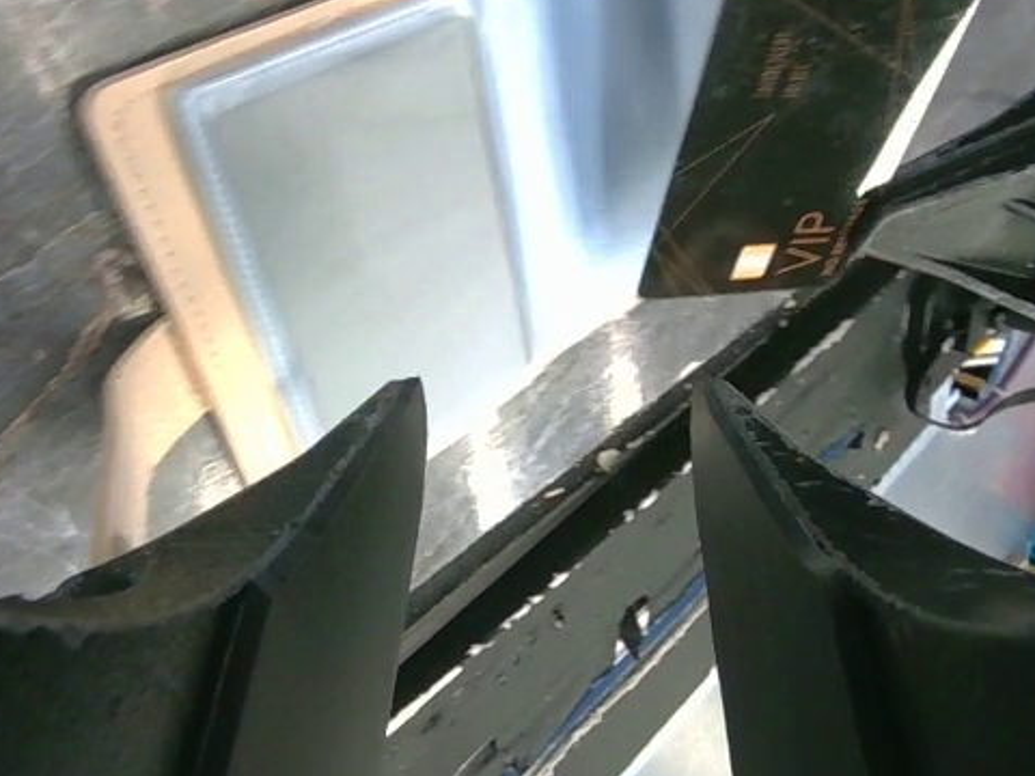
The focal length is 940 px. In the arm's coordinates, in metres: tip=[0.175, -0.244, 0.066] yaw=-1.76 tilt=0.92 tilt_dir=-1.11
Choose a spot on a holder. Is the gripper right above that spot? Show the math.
Holder: at (352, 225)
Going straight down, the gripper lands at: (368, 309)
Error right in the image: about -0.002 m
Error up in the image: about 0.018 m
Image right, in the arm's axes = (cos(yaw), sin(yaw)) = (cos(-1.76), sin(-1.76)) = (-0.188, -0.982)
Image up, in the arm's axes = (-sin(yaw), cos(yaw)) = (0.982, -0.188)
Move = error right * image right + error up * image up = -0.002 * (-0.188, -0.982) + 0.018 * (0.982, -0.188) = (0.018, -0.001) m
Goal = tip + move = (0.175, -0.244) + (0.018, -0.001) = (0.193, -0.245) m
Distance to move = sqrt(0.018^2 + (-0.001)^2) = 0.018 m
Lined up (within 0.02 m)? 0.018 < 0.02, so yes
